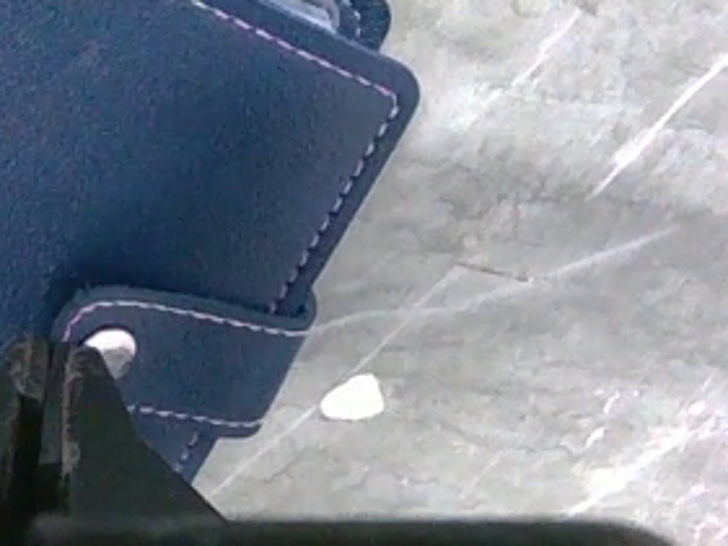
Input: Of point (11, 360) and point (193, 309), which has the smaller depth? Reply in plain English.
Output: Point (11, 360), by the look of it.
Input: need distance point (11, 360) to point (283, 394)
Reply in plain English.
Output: It comes to 6.5 cm.
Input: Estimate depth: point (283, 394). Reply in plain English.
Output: It's 19.0 cm away.
